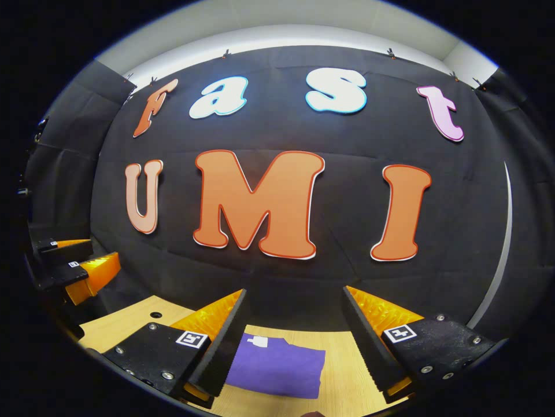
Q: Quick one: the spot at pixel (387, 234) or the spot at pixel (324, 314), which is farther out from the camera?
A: The spot at pixel (324, 314), it's more distant.
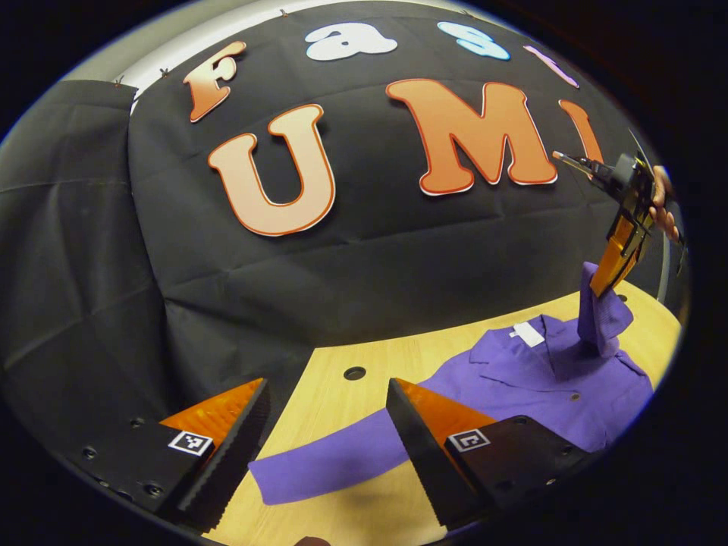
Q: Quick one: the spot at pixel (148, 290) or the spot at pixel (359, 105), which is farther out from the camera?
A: The spot at pixel (148, 290), it's more distant.
